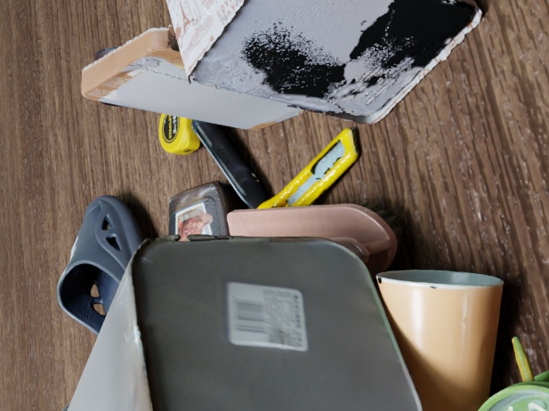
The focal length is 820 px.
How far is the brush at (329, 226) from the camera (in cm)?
60.2
